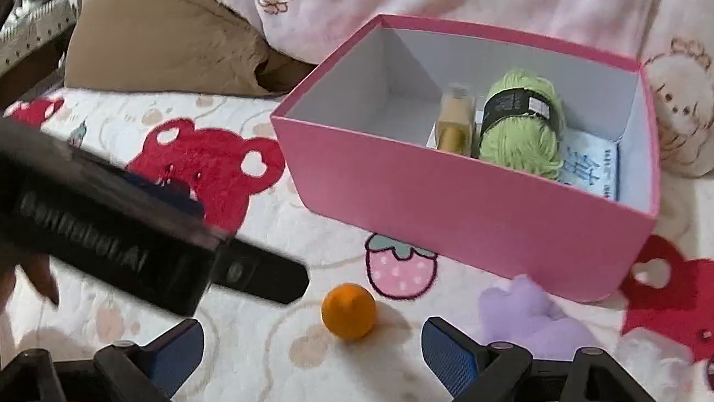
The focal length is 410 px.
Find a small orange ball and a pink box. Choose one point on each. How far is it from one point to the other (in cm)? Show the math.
Small orange ball: at (348, 310), depth ≈ 27.8 cm
Pink box: at (454, 208), depth ≈ 27.6 cm
Difference across the image ≈ 10.2 cm
Depth difference = 27.8 − 27.6 = 0.2 cm
Straight-line distance = √(difference across the image² + depth difference²) = √(10.2² + 0.2²) = 10.2 cm
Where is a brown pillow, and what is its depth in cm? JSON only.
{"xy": [163, 26], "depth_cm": 56.8}
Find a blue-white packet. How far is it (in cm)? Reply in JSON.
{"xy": [589, 172], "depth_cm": 31.9}
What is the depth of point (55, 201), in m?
0.093
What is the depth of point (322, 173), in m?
0.330
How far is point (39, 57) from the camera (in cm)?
117.8
